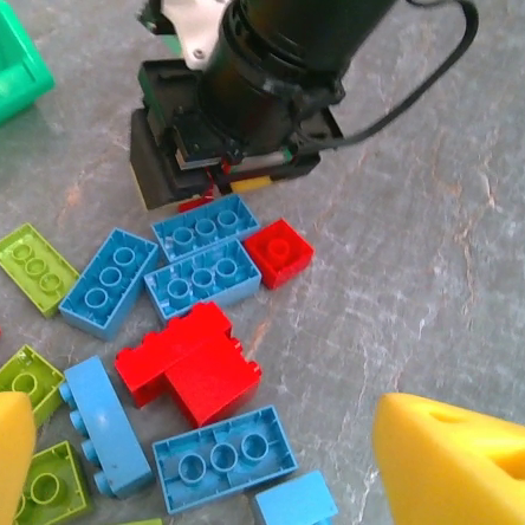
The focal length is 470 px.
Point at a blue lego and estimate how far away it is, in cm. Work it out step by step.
Pixel: (103, 295)
Opposite edges: (82, 329), (137, 236)
Size in pixels = √((137 - 82)² + (329 - 236)²) = 108 px
Actual size ≈ 6.6 cm
Depth = focal length · actual size / size in pixels = 470 · 6.6 / 108 = 28.7 cm
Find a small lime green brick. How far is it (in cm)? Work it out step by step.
Pixel: (45, 277)
Opposite edges: (18, 284), (56, 251)
Size in pixels = √((56 - 18)² + (284 - 251)²) = 50 px
Actual size ≈ 3.2 cm
Depth = focal length · actual size / size in pixels = 470 · 3.2 / 50 = 30.1 cm
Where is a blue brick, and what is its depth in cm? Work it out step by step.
Pixel: (211, 462)
Opposite edges: (161, 479), (286, 437)
Size in pixels = √((286 - 161)² + (479 - 437)²) = 132 px
Actual size ≈ 6.4 cm
Depth = focal length · actual size / size in pixels = 470 · 6.4 / 132 = 22.8 cm
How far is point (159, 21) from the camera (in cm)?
27.0
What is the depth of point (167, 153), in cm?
24.6
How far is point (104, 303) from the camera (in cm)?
26.8
